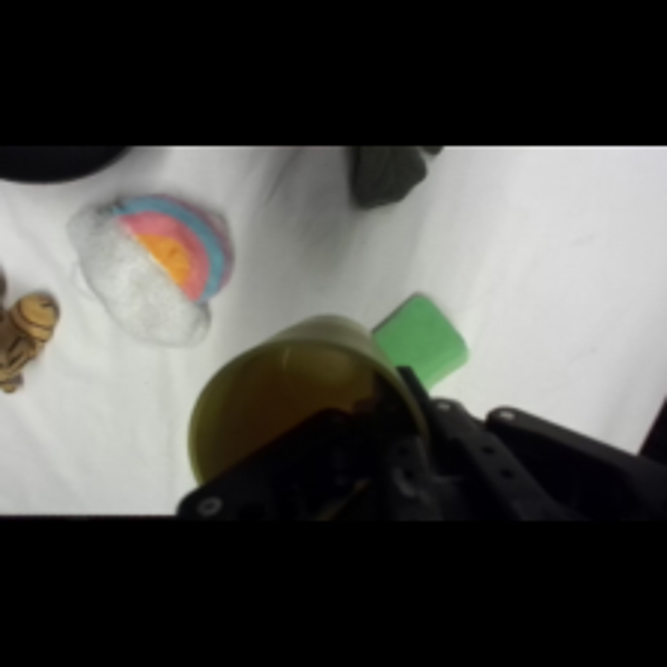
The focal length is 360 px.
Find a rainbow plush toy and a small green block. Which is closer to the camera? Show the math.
Rainbow plush toy: pixel (156, 266), depth ≈ 26.0 cm
Small green block: pixel (421, 337), depth ≈ 35.5 cm
Compare the depths: 26.0 < 35.5
Answer: rainbow plush toy
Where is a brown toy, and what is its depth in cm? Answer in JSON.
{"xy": [25, 337], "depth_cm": 30.2}
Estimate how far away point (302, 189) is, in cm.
31.8
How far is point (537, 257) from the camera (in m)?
0.38
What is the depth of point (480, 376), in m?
0.42
